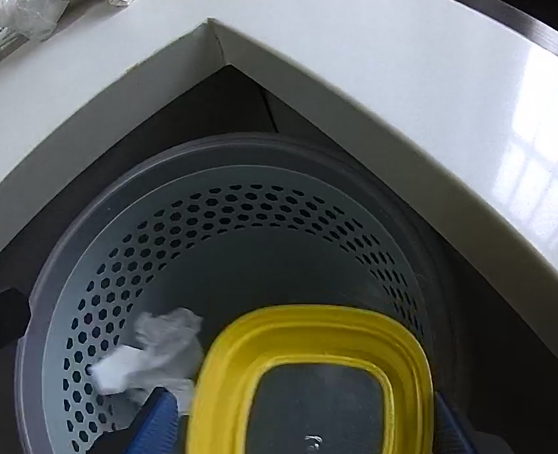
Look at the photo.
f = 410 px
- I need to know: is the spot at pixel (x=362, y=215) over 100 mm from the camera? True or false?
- true
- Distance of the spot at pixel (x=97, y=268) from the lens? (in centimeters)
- 26.6 cm
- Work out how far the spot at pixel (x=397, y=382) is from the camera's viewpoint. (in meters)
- 0.115 m
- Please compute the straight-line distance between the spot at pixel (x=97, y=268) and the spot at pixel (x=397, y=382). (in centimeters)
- 22.5 cm
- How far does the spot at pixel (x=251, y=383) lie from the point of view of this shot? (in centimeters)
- 12.4 cm
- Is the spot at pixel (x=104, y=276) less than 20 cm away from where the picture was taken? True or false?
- false
